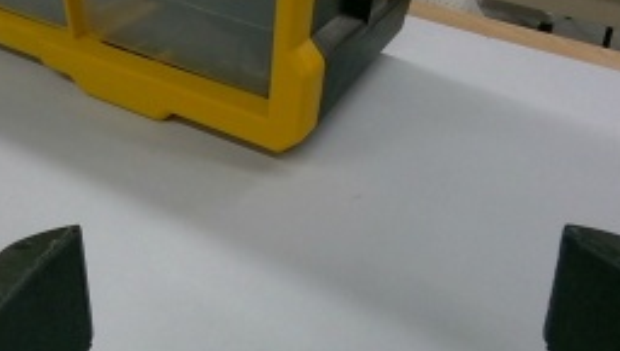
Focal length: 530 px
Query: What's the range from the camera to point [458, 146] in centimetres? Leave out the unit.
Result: 27.7
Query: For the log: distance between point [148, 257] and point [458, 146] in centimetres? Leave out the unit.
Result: 16.7
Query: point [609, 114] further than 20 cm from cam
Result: Yes.
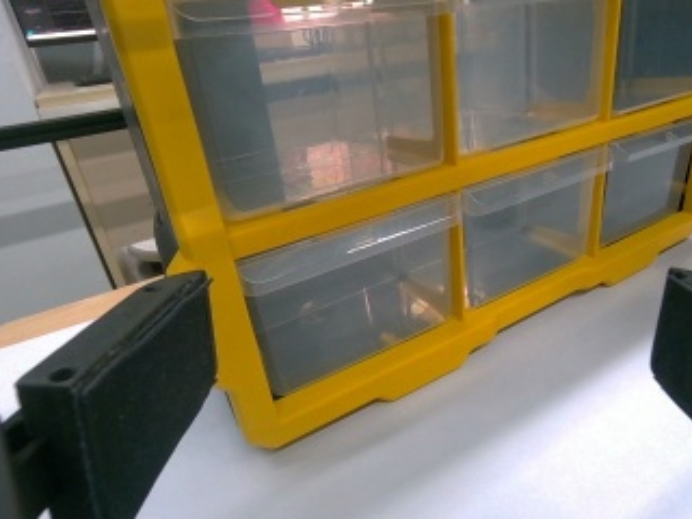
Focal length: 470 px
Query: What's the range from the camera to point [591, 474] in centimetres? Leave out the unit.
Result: 20.1
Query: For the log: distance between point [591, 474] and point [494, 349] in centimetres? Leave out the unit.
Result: 9.7
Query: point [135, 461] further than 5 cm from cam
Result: Yes.
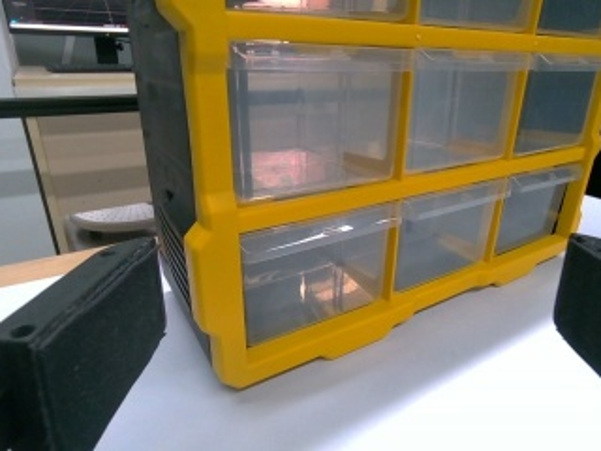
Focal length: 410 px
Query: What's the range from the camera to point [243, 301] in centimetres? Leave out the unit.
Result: 23.0
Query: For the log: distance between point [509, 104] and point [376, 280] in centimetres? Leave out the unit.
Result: 17.3
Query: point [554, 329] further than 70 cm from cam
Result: No.
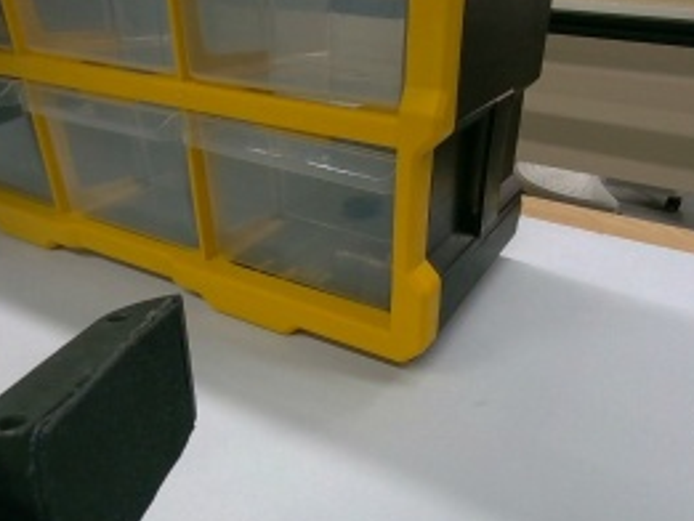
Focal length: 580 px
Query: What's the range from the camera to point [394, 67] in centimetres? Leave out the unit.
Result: 22.6
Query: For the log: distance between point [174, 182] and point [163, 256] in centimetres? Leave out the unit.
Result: 4.4
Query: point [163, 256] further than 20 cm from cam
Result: Yes.
